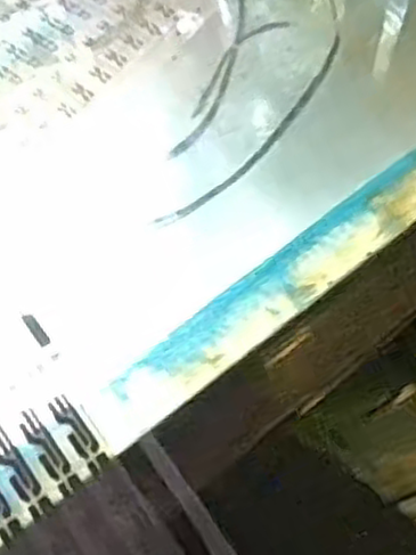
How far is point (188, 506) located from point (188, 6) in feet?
0.64

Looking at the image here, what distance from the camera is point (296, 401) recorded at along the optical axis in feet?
1.41

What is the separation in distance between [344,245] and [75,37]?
137mm

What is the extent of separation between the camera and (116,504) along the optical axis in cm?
24.3

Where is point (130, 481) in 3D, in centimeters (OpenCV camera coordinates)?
(-2.3, 6.0, 24.6)

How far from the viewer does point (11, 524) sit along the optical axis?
0.792ft

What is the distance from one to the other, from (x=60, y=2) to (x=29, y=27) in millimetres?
18

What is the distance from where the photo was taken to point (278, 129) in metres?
0.49

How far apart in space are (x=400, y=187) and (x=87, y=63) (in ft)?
0.43

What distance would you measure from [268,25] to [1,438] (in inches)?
14.39

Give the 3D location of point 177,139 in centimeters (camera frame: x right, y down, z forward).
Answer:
(-1.8, -8.4, 48.1)

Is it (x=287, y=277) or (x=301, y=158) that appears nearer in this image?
(x=287, y=277)

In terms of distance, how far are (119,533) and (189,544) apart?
21mm

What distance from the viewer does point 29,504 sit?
0.24m

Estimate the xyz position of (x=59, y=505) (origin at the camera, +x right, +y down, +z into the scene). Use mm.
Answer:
(-44, 67, 243)

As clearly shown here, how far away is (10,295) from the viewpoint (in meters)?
0.27

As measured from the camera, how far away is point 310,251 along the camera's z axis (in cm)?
28.4

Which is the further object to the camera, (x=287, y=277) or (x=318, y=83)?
(x=318, y=83)

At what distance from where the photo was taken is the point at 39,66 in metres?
0.31

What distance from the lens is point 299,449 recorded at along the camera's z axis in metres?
0.42
